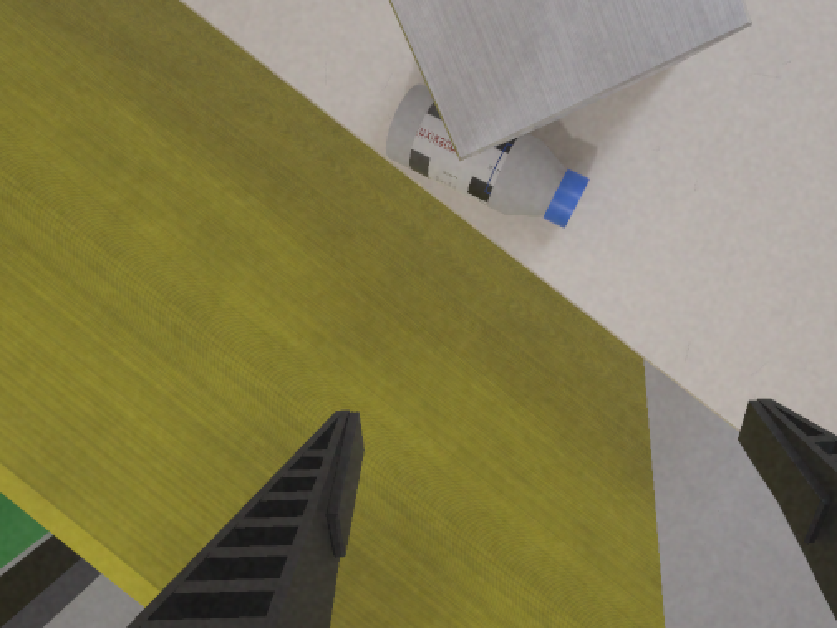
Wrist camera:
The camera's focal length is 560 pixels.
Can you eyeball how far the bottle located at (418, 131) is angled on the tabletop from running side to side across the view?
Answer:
22 deg
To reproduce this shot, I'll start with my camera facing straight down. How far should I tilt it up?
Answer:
29 deg
